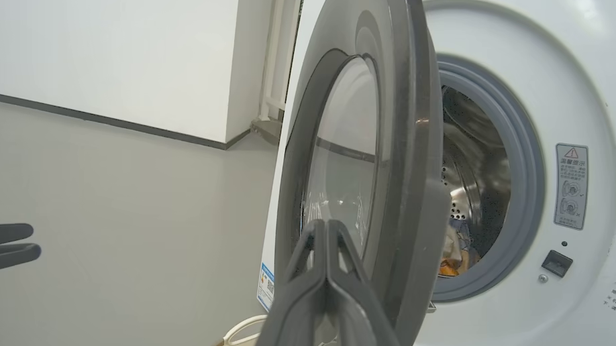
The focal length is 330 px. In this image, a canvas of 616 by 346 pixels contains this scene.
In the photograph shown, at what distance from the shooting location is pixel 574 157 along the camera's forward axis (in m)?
0.28

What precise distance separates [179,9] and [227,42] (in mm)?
247

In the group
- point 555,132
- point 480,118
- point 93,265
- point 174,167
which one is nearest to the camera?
point 555,132

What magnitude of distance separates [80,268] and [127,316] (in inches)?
7.80

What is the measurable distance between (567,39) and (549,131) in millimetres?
80

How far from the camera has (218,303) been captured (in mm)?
756

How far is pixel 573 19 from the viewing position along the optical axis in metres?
0.27

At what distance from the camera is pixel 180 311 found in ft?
2.35

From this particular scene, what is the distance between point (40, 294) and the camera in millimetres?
677

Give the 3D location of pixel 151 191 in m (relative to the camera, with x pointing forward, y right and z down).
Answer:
(1.156, -0.548, 0.065)

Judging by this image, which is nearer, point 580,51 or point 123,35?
point 580,51

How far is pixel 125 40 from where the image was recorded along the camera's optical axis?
4.908ft

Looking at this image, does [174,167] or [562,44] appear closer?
[562,44]

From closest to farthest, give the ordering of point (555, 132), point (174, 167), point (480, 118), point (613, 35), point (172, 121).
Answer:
point (613, 35) → point (555, 132) → point (480, 118) → point (174, 167) → point (172, 121)

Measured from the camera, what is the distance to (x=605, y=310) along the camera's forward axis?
263 millimetres

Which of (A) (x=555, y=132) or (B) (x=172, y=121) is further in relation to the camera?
(B) (x=172, y=121)

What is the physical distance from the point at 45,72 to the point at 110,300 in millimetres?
1412

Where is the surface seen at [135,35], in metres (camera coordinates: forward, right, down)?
(1.485, -0.780, -0.626)

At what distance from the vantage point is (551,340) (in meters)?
0.30

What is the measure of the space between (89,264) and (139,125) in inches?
40.83

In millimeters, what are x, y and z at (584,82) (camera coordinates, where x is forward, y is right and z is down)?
(266, 234, -77)

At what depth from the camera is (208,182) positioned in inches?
51.67

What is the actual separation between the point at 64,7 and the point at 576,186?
192.9 cm
